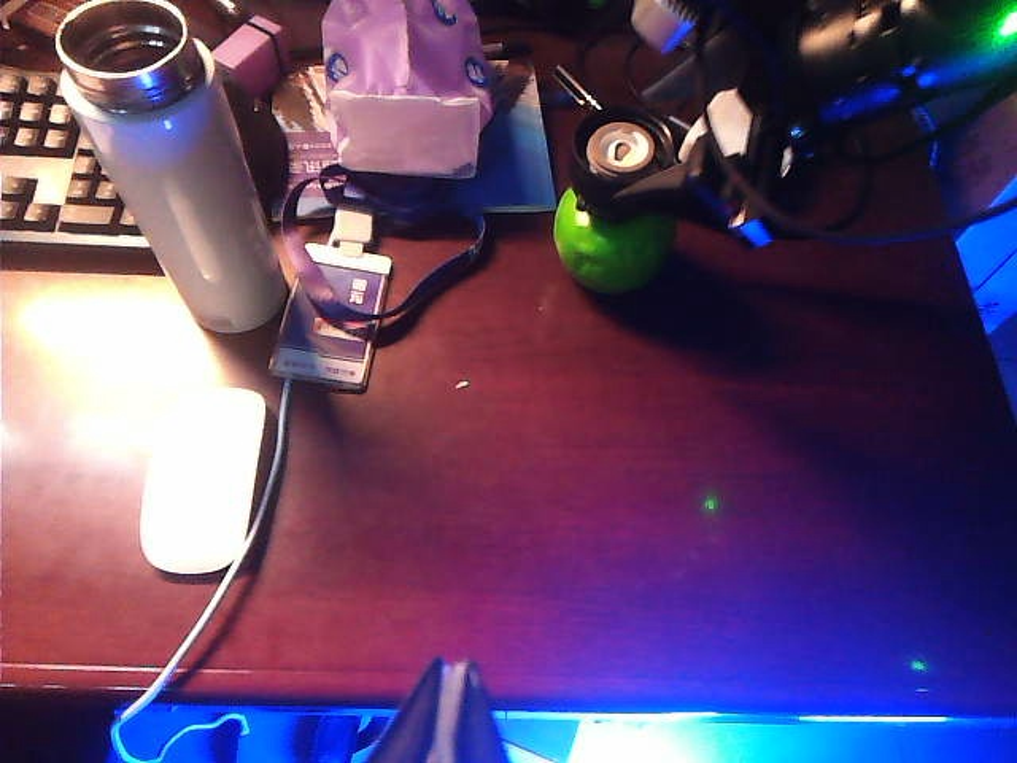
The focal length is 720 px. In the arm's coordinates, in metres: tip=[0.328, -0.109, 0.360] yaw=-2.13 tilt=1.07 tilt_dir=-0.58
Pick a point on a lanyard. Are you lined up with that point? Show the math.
Lanyard: pixel (326, 310)
Where the gripper would land, going straight down: below the picture
Offset right in the picture ≈ -0.113 m
Offset up in the picture ≈ 0.275 m
Picture right, in the arm's axes = (cos(yaw), sin(yaw)) = (cos(-2.13), sin(-2.13)) = (-0.531, -0.848)
Picture up, in the arm's axes = (-sin(yaw), cos(yaw)) = (0.848, -0.531)
Move = offset right × picture right + offset up × picture up = -0.113 × (-0.531, -0.848) + 0.275 × (0.848, -0.531) = (0.293, -0.050) m
Target = tip + move = (0.328, -0.109) + (0.293, -0.050) = (0.621, -0.159) m
Distance to move = √(0.293² + (-0.050)²) = 0.297 m
Lined up (within 0.02 m)? 0.297 ≥ 0.02, so no
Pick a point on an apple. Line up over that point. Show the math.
Apple: pixel (612, 253)
Where the gripper would land, going straight down: below the picture
Offset right in the picture ≈ 0.073 m
Offset up in the picture ≈ 0.300 m
Picture right, in the arm's axes = (cos(yaw), sin(yaw)) = (cos(-2.13), sin(-2.13)) = (-0.531, -0.848)
Picture up, in the arm's axes = (-sin(yaw), cos(yaw)) = (0.848, -0.531)
Move = offset right × picture right + offset up × picture up = 0.073 × (-0.531, -0.848) + 0.300 × (0.848, -0.531) = (0.216, -0.221) m
Target = tip + move = (0.328, -0.109) + (0.216, -0.221) = (0.544, -0.330) m
Distance to move = √(0.216² + (-0.221)²) = 0.309 m
Lined up before the move (within 0.02 m)? 0.309 ≥ 0.02, so no
